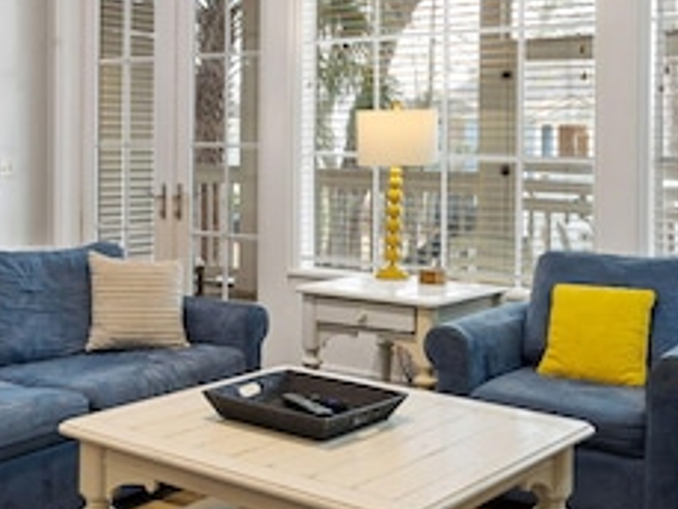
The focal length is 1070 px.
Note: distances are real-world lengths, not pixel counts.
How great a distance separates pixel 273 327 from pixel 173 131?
4.00ft

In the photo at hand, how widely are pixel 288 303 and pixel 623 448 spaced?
2.12 m

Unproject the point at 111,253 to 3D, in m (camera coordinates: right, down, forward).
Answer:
(-0.92, -0.01, 4.22)

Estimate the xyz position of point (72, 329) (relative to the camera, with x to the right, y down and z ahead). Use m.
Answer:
(-1.00, 0.28, 3.93)

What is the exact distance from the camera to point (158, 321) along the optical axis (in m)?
4.00

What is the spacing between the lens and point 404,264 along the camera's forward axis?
16.3 feet

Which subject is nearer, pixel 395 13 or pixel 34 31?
pixel 395 13

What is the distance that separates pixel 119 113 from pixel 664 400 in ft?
11.6

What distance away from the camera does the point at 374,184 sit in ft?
16.4

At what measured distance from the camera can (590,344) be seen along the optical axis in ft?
12.7

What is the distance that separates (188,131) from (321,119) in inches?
33.5

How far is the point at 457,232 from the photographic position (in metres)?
4.82

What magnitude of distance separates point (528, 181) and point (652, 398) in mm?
1477

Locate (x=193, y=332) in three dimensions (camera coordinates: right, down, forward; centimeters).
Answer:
(-56, 30, 410)

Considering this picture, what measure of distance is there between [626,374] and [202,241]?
250 cm

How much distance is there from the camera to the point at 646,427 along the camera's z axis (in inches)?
134

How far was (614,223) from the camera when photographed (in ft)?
14.3

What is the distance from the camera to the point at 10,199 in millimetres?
5727

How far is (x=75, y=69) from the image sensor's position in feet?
19.4

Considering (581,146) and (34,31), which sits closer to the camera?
(581,146)

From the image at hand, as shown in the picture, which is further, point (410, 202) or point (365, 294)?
point (410, 202)
